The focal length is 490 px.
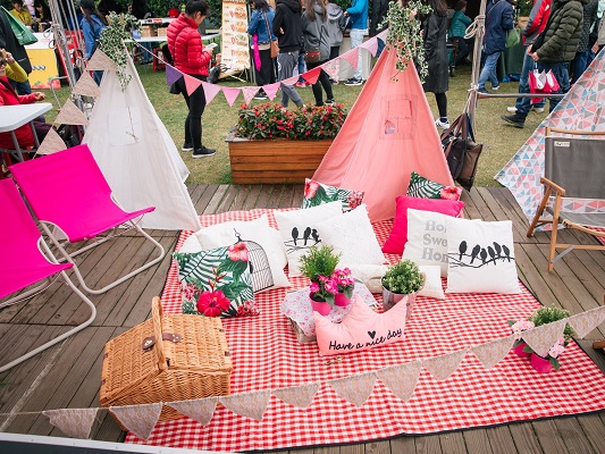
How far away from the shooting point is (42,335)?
352cm

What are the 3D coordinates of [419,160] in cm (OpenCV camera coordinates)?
(112, -64, 466)

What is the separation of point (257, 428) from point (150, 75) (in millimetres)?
9848

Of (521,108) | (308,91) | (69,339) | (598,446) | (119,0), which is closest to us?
(598,446)

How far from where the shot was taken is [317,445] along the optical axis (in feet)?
8.58

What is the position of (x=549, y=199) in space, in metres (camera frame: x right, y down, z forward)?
(2.37, -0.27, 4.64)

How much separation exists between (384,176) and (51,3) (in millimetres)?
3307

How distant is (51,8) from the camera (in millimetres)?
4234

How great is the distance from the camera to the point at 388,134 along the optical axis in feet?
15.1

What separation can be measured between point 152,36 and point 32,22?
2.87m

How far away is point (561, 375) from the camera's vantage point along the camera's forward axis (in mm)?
3011

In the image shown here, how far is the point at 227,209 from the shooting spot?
519 cm

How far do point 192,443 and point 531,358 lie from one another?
2.11m

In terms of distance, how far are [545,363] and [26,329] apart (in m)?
3.57

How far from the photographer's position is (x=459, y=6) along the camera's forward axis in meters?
9.19

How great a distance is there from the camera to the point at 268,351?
320 centimetres

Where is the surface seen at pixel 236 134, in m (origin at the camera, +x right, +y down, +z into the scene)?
(-0.75, -1.06, 5.58)

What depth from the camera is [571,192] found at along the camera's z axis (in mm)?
4381

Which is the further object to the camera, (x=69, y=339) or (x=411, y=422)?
(x=69, y=339)

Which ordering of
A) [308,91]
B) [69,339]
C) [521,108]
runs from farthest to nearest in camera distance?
[308,91] > [521,108] > [69,339]

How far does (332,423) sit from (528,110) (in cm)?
607

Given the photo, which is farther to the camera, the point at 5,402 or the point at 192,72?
the point at 192,72

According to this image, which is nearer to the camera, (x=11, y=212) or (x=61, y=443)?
(x=61, y=443)
